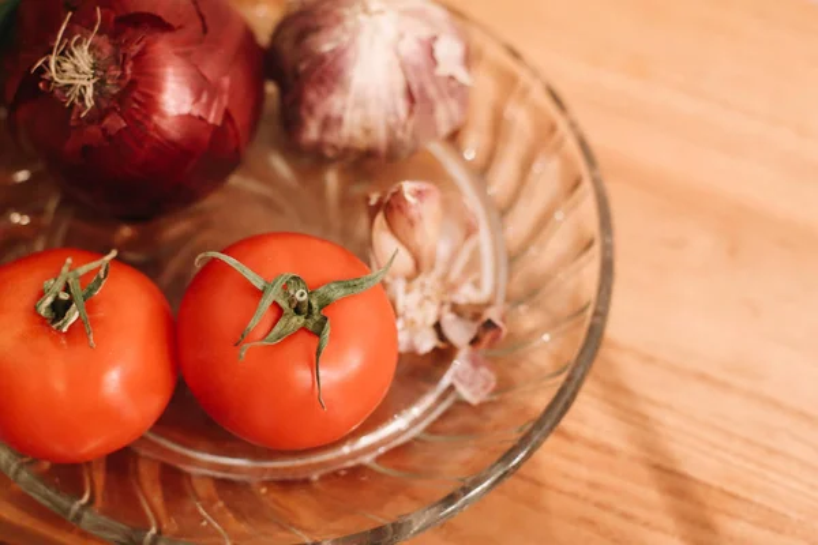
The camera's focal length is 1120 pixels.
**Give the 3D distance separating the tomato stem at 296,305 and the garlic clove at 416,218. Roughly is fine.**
roughly 0.07 meters

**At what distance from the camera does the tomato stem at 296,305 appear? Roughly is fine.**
roughly 0.32 meters

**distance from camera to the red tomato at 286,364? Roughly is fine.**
roughly 0.32 meters

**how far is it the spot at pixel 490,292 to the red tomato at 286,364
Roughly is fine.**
roughly 0.10 meters

